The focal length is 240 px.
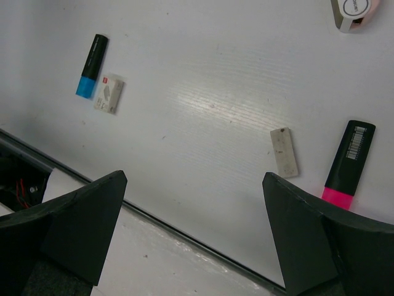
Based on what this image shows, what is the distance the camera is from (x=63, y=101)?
432 mm

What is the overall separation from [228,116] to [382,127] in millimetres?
160

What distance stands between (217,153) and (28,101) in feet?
1.360

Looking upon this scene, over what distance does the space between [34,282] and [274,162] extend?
246mm

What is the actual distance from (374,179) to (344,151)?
4.0 centimetres

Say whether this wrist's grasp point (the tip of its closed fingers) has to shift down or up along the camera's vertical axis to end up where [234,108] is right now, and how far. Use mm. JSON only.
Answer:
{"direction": "up", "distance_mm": 65}

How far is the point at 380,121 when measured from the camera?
237 mm

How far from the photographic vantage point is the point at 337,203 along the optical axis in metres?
0.238

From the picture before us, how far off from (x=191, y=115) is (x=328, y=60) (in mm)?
173

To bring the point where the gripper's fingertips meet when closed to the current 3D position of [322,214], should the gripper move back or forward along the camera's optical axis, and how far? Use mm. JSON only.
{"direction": "back", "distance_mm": 69}

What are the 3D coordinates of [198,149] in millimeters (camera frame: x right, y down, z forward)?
(-5, 4, 318)

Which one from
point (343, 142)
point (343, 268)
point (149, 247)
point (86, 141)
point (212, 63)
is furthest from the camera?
point (86, 141)

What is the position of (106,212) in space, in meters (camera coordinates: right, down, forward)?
(-0.048, 0.034, 0.121)

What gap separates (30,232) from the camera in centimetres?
6.9

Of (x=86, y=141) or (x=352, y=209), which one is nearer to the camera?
(x=352, y=209)

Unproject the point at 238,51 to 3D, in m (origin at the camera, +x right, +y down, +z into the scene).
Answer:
(0.045, -0.118, 0.300)

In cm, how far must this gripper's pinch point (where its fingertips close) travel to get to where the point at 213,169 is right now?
16.1

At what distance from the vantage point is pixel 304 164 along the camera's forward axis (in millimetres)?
264

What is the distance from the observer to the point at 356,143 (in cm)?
23.4

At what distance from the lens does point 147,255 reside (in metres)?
0.338

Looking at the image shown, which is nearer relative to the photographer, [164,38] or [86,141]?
[164,38]

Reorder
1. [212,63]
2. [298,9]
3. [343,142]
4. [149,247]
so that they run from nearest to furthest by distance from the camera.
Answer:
[343,142] < [298,9] < [212,63] < [149,247]

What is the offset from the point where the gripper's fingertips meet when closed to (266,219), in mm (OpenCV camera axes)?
(80, 65, 130)

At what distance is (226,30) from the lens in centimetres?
30.8

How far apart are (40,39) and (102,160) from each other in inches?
11.32

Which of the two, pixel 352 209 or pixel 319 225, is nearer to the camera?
pixel 319 225

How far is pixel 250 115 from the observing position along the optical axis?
29.1cm
